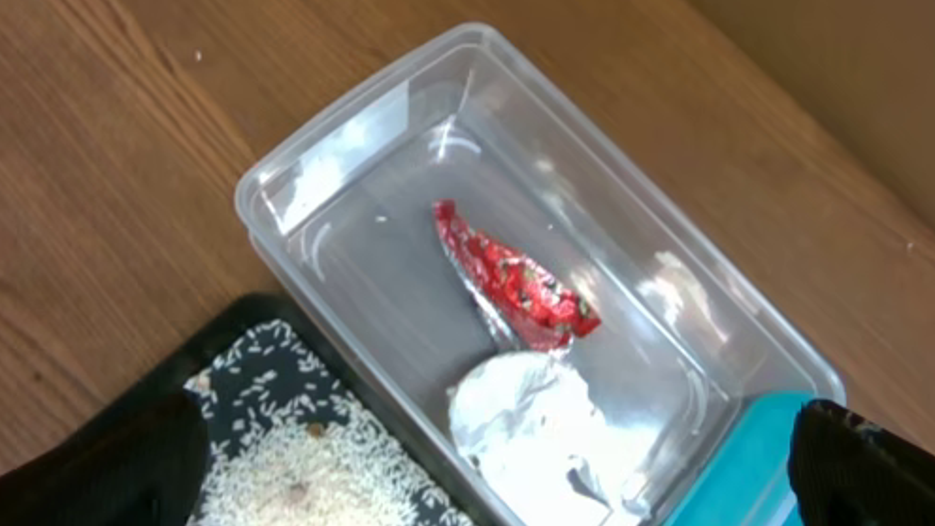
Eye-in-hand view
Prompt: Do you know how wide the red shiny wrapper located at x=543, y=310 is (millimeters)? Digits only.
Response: 44

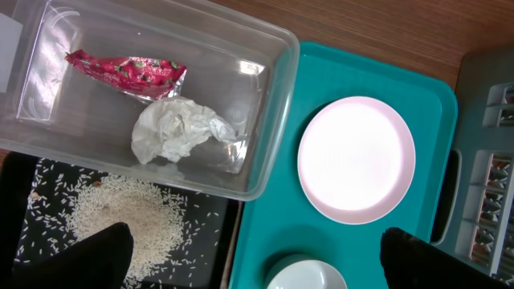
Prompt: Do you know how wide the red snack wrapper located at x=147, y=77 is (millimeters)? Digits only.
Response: 41

